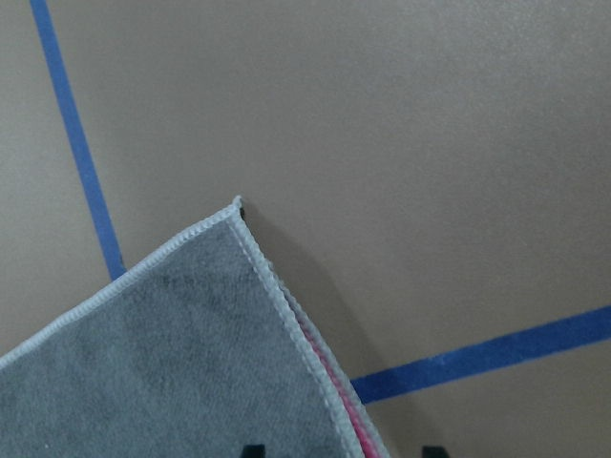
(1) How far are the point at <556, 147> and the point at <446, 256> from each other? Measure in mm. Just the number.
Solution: 51
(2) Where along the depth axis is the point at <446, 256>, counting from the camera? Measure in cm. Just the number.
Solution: 15.9
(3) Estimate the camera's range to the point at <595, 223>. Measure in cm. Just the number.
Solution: 14.4
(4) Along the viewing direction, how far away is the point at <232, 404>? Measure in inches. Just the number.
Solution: 7.1
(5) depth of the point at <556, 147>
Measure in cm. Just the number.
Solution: 14.8
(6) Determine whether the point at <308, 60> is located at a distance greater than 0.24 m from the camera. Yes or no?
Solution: No
